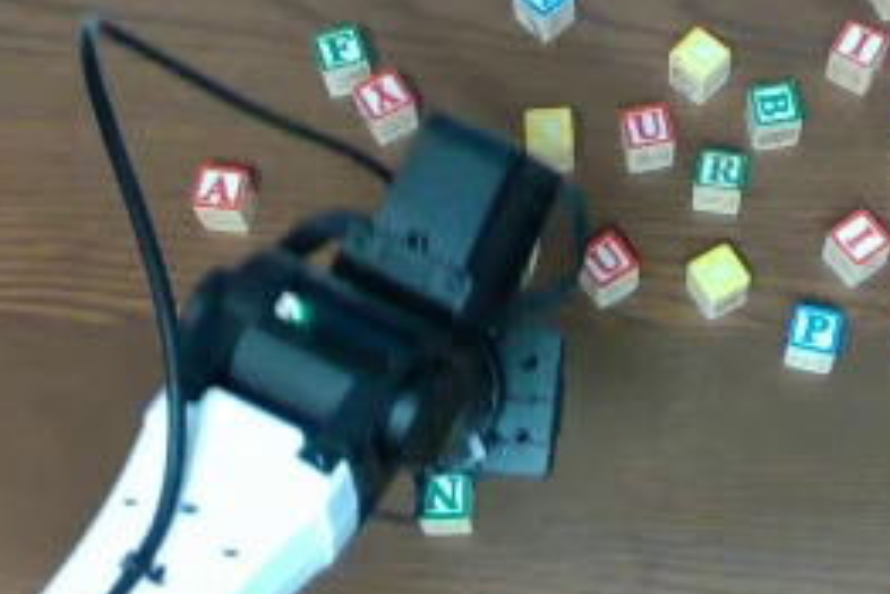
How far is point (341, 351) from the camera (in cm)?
48.6
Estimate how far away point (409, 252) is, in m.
0.544
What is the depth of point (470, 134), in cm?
54.4
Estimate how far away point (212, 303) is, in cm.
50.4
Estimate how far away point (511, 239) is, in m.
0.567
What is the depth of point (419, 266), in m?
0.543
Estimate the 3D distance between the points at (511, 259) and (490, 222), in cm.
2.0
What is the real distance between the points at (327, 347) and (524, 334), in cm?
18.5
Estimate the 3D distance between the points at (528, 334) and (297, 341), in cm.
18.8
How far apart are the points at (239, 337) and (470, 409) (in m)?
0.133
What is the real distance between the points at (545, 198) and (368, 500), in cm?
13.7
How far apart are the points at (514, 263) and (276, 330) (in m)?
0.113
